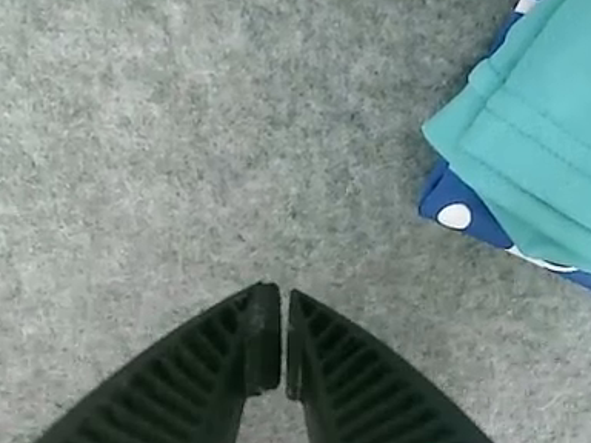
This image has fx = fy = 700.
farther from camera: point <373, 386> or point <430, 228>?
point <430, 228>
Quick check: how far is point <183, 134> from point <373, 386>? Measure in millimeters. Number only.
135
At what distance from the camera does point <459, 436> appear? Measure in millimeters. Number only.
93
